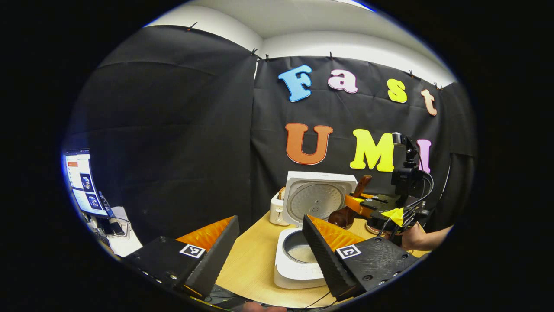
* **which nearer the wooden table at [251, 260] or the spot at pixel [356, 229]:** The wooden table at [251, 260]
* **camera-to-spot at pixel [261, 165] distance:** 99.4 centimeters
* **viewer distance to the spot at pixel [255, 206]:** 104.5 centimeters
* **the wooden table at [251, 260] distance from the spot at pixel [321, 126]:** 90.7 centimeters
